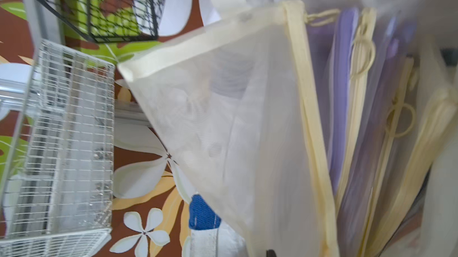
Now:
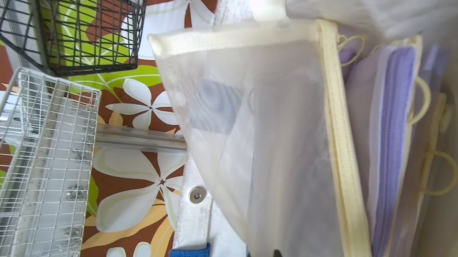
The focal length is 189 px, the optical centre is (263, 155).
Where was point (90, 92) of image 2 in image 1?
[105, 65]
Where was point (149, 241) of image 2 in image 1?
[161, 207]
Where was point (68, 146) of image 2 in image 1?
[91, 113]
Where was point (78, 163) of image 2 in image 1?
[102, 129]
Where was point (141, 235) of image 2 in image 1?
[153, 202]
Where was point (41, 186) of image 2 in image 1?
[72, 146]
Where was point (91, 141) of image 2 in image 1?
[110, 110]
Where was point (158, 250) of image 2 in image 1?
[169, 215]
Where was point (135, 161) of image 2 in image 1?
[144, 136]
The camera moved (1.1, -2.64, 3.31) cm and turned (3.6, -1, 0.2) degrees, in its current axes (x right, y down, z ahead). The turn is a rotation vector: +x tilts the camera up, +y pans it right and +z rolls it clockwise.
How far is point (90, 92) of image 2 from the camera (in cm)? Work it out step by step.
Match in image 1: (105, 65)
Lens distortion: small, but non-square pixels can throw off triangulation
Depth by eye ≈ 28.9 cm
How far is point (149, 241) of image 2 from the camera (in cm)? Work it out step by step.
Match in image 1: (161, 207)
Lens distortion: small, but non-square pixels can throw off triangulation
Depth by eye ≈ 37.6 cm
